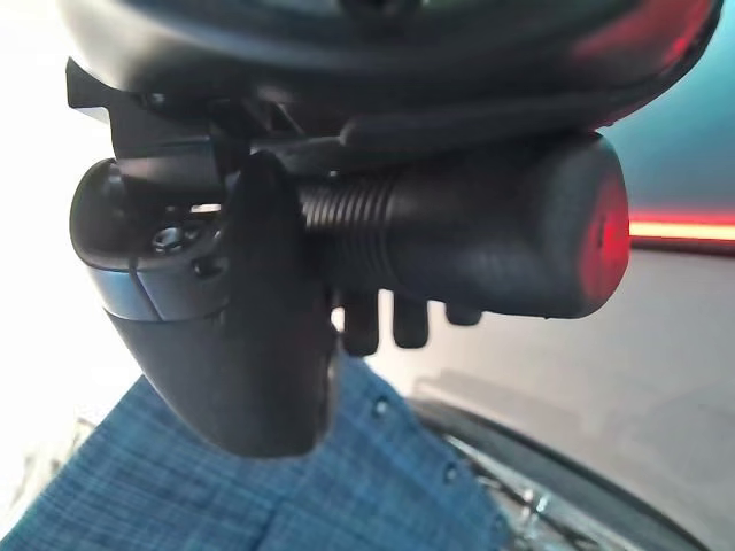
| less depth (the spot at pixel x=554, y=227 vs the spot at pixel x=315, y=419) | spot at pixel x=554, y=227 |
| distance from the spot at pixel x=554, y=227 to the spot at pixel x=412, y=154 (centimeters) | 2.9 |
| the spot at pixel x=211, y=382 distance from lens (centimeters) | 7.4 |
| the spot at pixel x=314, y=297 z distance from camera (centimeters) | 8.2 |
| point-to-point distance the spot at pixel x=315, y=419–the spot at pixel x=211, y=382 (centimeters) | 2.9 |
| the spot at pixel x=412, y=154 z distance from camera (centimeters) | 6.7 |
